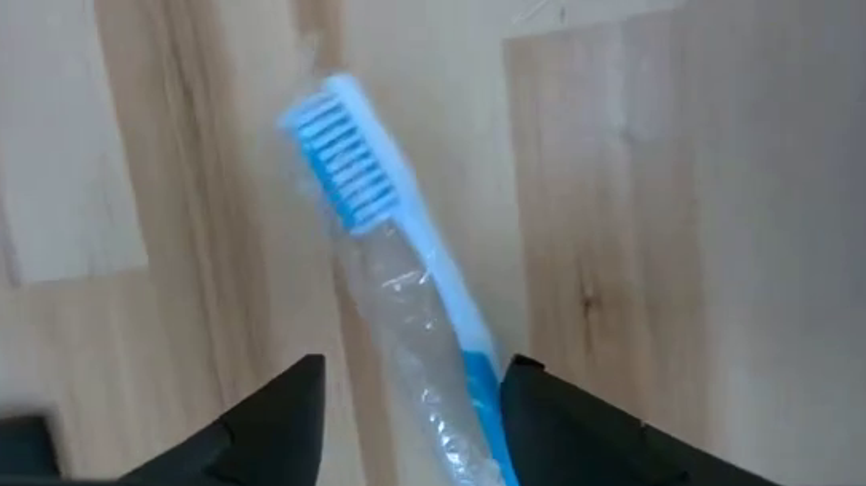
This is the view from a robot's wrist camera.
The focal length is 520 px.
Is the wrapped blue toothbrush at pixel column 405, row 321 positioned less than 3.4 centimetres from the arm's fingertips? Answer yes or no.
Yes
